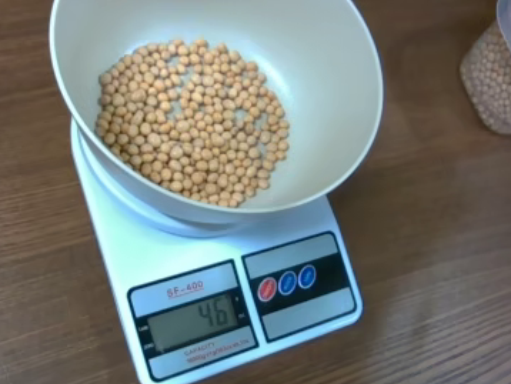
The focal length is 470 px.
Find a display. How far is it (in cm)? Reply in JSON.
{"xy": [201, 317], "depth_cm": 27.2}
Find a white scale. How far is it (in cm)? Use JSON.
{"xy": [227, 296], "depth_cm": 27.8}
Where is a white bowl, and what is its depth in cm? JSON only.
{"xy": [297, 32], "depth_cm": 27.8}
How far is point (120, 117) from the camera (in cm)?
26.2
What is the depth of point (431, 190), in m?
0.36
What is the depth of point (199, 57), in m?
0.29
